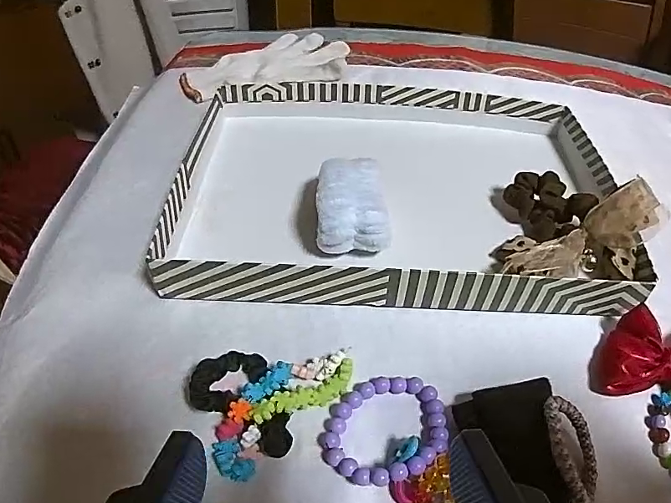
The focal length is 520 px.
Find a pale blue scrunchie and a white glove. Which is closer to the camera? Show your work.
Pale blue scrunchie: at (350, 206), depth ≈ 31.8 cm
White glove: at (284, 62), depth ≈ 52.7 cm
Compare the depths: 31.8 < 52.7
Closer to the camera: pale blue scrunchie
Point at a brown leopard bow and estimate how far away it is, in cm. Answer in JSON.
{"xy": [577, 239], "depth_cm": 31.0}
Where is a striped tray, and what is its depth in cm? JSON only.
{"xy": [388, 287], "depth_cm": 30.4}
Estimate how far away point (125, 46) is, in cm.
86.3
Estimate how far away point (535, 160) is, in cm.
42.5
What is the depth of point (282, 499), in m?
0.245
